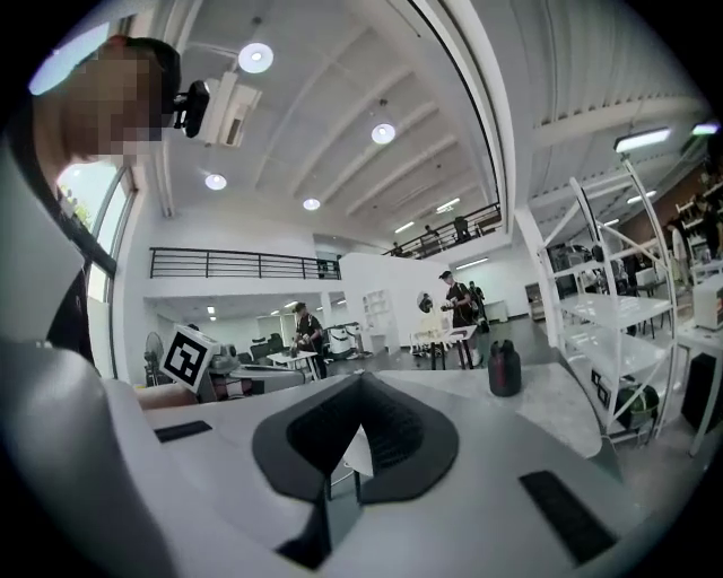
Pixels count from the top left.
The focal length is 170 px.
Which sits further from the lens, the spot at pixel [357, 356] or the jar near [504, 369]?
The spot at pixel [357, 356]

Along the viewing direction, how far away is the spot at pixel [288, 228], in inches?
220.7 inches

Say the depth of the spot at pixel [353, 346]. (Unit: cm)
536.7 centimeters

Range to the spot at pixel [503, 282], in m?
4.614 meters

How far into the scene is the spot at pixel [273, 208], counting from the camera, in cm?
533.4 centimeters

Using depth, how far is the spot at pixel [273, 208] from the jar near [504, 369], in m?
6.903 meters

